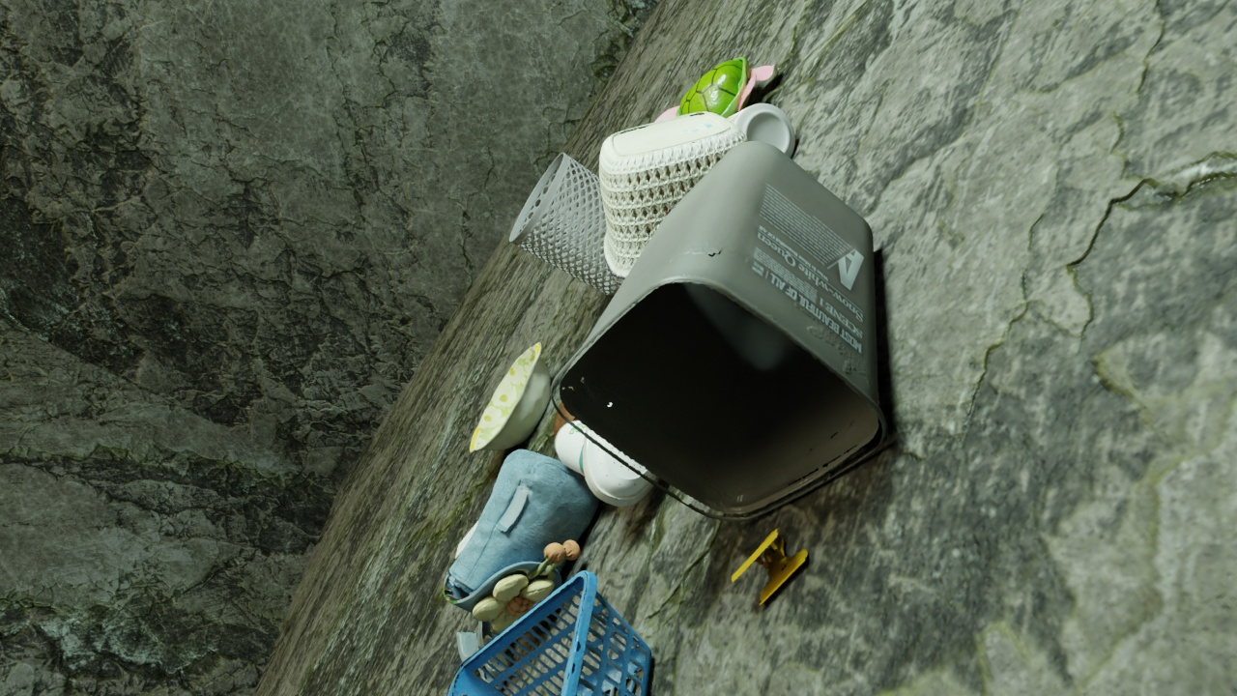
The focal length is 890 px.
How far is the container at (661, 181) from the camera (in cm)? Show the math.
Edges: (731, 121), (607, 266)
Actual span ~ 20.1 cm
Span in the image = sqrt((731 - 607)**2 + (266 - 121)**2) = 191 px
Distance = focal length * actual span / span in the image = 890 * 20.1 / 191 = 93.7 cm
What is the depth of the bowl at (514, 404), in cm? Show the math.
Edges: (539, 342), (478, 451)
Actual span ~ 20.2 cm
Span in the image = sqrt((539 - 478)**2 + (451 - 342)**2) = 125 px
Distance = focal length * actual span / span in the image = 890 * 20.2 / 125 = 143.8 cm
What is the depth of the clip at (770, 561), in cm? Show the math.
Edges: (806, 550), (759, 603)
Actual span ~ 5.0 cm
Span in the image = sqrt((806 - 759)**2 + (603 - 550)**2) = 71 px
Distance = focal length * actual span / span in the image = 890 * 5.0 / 71 = 62.7 cm
